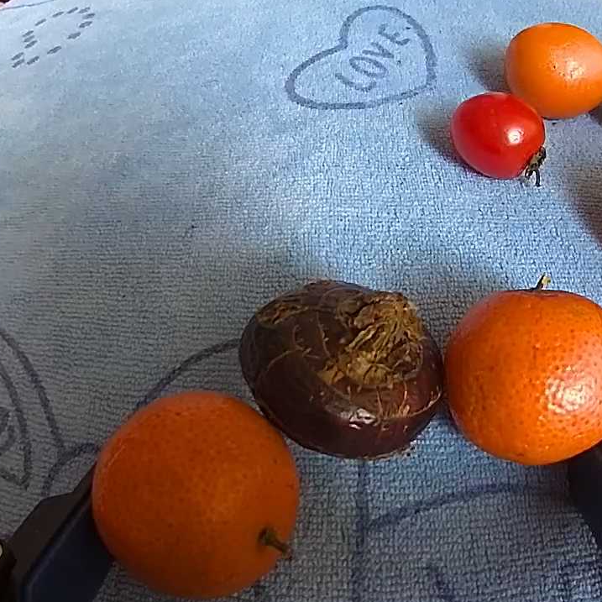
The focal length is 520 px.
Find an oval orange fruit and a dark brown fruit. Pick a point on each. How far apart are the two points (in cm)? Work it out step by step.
Oval orange fruit: pixel (537, 363), depth: about 8.9 cm
Dark brown fruit: pixel (342, 363), depth: about 9.2 cm
Gap in the image plane: about 3.5 cm
Depth gap = 9.2 - 8.9 = 0.3 cm
Straight-line distance = sqrt(gap in the image plane^2 + depth gap^2) = sqrt(3.5^2 + 0.3^2) = 3.5 cm
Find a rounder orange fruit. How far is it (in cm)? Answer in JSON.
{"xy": [196, 480], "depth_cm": 7.8}
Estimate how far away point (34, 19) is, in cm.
24.9
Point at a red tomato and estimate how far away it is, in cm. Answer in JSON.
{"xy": [495, 128], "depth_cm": 14.3}
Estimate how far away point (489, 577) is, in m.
0.09
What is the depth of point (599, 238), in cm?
14.4
